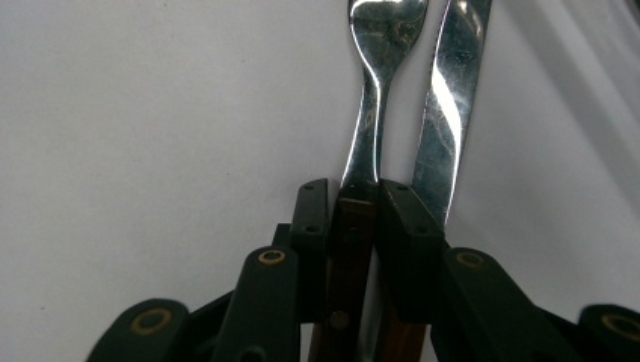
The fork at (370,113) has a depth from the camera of 10.2 cm.
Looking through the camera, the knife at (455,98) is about 10.1 cm away.
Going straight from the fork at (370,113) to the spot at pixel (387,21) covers 2.8 cm.
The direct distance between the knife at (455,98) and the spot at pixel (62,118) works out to 12.4 cm.
